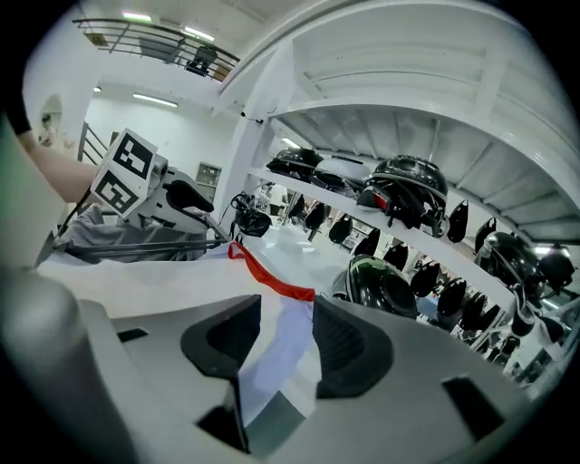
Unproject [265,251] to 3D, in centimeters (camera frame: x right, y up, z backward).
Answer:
(-15.4, -13.8, -79.8)

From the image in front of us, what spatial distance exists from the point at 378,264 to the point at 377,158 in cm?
78.8

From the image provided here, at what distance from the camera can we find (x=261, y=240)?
0.92m

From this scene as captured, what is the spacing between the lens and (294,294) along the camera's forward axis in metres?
0.24

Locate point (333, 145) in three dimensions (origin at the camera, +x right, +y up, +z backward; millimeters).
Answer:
(352, 696, -1026)

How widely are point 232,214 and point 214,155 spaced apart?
389.0 cm

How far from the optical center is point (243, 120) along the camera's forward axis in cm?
84.6

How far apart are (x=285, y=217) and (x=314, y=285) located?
0.91 metres

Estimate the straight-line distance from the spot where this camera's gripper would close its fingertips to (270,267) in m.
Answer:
0.62

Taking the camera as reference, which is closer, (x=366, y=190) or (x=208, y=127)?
(x=366, y=190)

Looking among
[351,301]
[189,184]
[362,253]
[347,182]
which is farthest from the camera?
[362,253]

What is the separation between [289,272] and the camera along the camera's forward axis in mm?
695

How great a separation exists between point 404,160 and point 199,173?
475.8cm

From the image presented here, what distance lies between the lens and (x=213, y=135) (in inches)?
131.47

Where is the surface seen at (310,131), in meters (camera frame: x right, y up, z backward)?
(0.147, 0.733, -0.913)

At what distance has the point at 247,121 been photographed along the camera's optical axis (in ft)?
2.64

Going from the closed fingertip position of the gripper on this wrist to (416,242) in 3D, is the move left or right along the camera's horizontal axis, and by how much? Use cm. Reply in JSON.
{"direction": "right", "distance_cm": 35.3}

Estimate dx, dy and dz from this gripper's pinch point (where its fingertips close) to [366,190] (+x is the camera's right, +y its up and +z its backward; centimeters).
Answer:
(23.9, 16.8, -27.8)

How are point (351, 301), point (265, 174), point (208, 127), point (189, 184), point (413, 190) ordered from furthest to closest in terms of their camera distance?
point (208, 127) → point (265, 174) → point (351, 301) → point (413, 190) → point (189, 184)

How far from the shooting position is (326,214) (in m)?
1.25

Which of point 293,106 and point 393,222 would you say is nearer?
point 393,222

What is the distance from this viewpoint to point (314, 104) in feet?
1.78

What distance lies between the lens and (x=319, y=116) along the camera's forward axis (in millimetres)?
640

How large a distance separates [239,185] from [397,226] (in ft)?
3.30

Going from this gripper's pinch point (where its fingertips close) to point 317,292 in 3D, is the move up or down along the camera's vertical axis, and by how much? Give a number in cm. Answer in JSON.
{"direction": "down", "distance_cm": 25.1}

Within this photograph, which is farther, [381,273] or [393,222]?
[381,273]

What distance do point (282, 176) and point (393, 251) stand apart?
87.7 centimetres
